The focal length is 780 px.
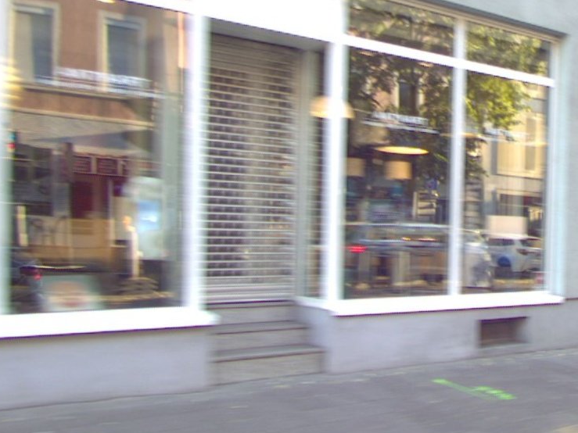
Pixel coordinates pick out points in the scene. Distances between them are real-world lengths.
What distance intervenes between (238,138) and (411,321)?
2178 millimetres

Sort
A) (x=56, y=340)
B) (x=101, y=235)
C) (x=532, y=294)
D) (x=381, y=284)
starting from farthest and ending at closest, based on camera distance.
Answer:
(x=381, y=284) → (x=532, y=294) → (x=101, y=235) → (x=56, y=340)

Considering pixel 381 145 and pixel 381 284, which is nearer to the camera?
pixel 381 145

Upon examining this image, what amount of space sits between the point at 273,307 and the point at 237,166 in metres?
1.24

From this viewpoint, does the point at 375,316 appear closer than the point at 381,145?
Yes

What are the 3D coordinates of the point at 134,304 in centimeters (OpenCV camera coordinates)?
(-114, 65, 625)

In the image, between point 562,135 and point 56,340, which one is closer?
point 56,340

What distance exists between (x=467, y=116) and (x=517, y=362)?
276 centimetres

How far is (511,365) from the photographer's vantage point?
693 cm

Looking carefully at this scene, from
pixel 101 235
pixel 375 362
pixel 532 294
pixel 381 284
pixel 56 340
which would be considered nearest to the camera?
pixel 56 340

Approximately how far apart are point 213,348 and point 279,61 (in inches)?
99.4

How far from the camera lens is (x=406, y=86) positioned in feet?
37.9

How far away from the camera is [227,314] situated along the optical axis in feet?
22.5

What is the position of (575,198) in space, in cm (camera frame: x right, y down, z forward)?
(306, -20, 798)

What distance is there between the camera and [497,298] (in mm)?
7445

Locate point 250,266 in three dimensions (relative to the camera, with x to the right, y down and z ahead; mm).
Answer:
(-359, 490, 8010)

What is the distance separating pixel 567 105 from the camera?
7.98 m

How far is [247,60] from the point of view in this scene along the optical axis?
705cm

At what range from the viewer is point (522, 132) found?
8.02 meters

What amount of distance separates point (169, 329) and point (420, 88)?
6640mm

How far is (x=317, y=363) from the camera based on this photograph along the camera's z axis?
21.8ft

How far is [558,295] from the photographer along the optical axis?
785 cm

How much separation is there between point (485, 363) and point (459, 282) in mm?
820
